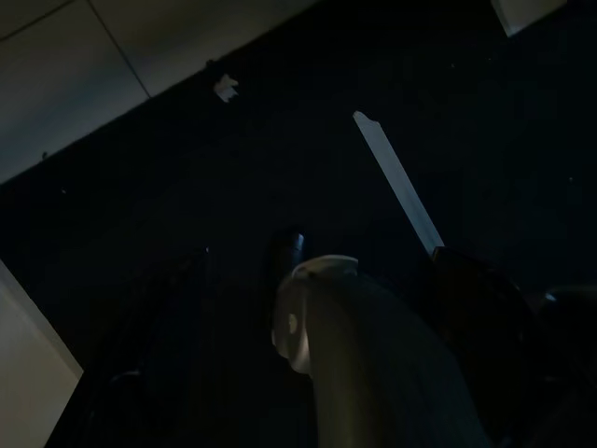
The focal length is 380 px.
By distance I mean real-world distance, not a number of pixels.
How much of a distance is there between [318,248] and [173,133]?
11.57 inches

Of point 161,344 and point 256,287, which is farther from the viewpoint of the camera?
point 256,287

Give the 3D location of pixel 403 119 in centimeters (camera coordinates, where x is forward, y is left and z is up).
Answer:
(61.5, -16.4, 16.8)

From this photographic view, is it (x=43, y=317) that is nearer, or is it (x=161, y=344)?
(x=161, y=344)

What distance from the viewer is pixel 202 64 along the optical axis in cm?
57.4

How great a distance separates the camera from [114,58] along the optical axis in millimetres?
558

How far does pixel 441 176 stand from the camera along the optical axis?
0.63 m

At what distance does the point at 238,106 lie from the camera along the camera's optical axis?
586 millimetres

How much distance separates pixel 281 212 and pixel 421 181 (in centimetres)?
23.9

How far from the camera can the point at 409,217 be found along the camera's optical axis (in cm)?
63.8

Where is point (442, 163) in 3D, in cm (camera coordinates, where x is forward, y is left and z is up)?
(63.1, -23.4, 9.7)

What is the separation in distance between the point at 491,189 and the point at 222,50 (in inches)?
19.63

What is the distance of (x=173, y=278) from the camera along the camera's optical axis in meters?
0.09

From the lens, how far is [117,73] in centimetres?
56.1

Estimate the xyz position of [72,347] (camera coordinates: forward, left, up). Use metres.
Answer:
(0.592, 0.367, -0.201)

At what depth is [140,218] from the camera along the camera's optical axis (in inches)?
23.09

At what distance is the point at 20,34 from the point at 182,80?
9.14 inches

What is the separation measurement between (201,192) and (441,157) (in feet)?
1.30

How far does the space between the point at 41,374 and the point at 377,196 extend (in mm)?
611

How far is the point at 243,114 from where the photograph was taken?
1.929 feet
